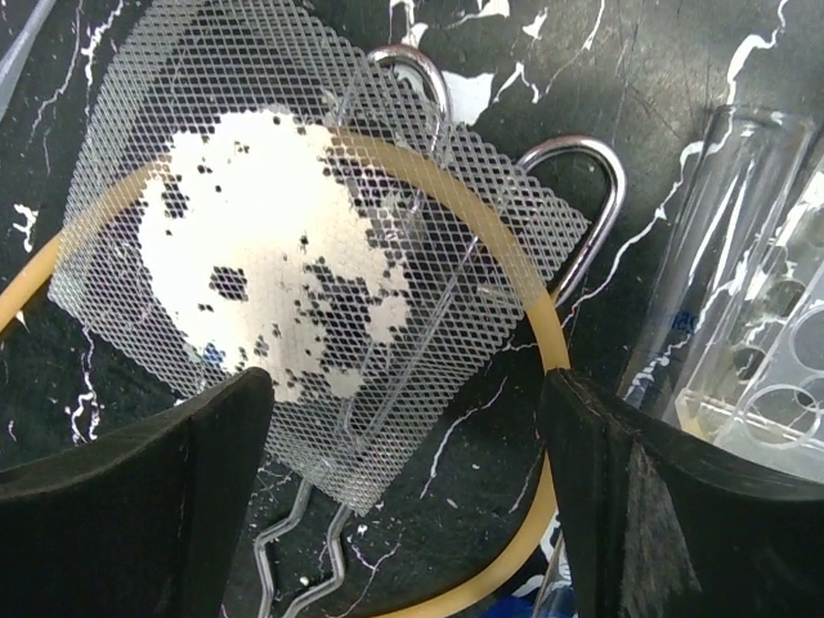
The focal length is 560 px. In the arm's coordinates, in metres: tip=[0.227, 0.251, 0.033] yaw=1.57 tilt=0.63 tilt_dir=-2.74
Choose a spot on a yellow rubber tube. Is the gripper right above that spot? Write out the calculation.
Yellow rubber tube: at (406, 166)
Where the gripper would land: (424, 353)
Error right in the image: about -0.004 m
Error up in the image: about 0.055 m
Image right, in the arm's axes = (cos(yaw), sin(yaw)) = (cos(1.57), sin(1.57)) = (0.001, 1.000)
Image up, in the arm's axes = (-sin(yaw), cos(yaw)) = (-1.000, 0.001)
Move = error right * image right + error up * image up = -0.004 * (0.001, 1.000) + 0.055 * (-1.000, 0.001) = (-0.055, -0.004) m
New position = tip + move = (0.227, 0.251) + (-0.055, -0.004) = (0.172, 0.247) m
Distance to move = sqrt((-0.055)^2 + (-0.004)^2) = 0.055 m
Lined up (within 0.02 m)? 0.055 >= 0.02, so no
